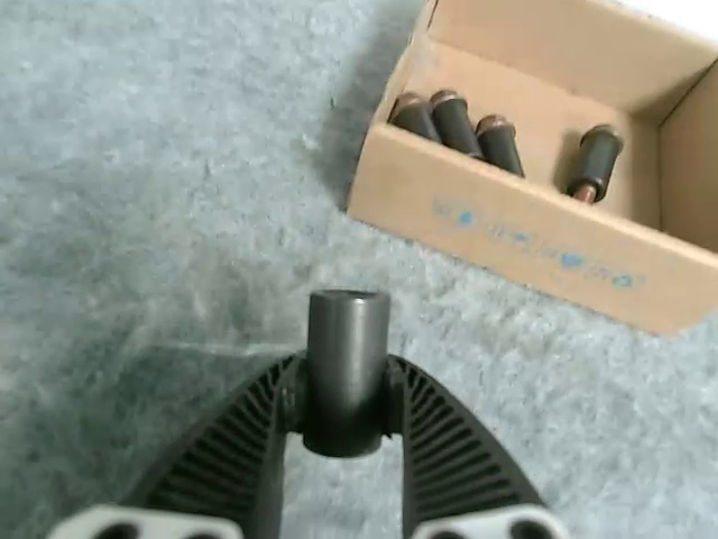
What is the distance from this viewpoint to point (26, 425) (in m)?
0.151

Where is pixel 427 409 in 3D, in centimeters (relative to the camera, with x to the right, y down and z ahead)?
(1.1, 2.9, 10.5)

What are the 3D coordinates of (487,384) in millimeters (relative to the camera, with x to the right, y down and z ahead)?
(43, 43, 190)

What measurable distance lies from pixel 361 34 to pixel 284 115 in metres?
0.082

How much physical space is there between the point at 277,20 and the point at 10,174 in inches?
6.08

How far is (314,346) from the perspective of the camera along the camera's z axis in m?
0.117

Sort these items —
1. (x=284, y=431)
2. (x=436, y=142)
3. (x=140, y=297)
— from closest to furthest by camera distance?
(x=284, y=431) < (x=140, y=297) < (x=436, y=142)

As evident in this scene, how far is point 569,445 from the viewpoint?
0.185 metres

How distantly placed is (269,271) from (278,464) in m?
0.104

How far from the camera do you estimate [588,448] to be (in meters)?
0.185

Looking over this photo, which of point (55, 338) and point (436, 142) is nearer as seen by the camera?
point (55, 338)

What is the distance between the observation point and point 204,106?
9.11 inches

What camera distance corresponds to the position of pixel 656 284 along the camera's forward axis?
19.4 cm

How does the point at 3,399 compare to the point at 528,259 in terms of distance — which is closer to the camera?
the point at 3,399

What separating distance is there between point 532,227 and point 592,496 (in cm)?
9.7

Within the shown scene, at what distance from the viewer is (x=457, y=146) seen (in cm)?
22.9

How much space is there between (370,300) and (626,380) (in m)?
0.141

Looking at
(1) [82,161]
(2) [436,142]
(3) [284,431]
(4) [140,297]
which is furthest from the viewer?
(2) [436,142]

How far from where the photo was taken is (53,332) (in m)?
0.166

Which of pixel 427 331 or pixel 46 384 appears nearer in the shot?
pixel 46 384

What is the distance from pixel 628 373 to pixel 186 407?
0.169 m

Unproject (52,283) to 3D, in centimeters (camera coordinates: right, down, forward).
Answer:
(-11.0, 0.5, 17.4)

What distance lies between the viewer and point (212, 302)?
183mm
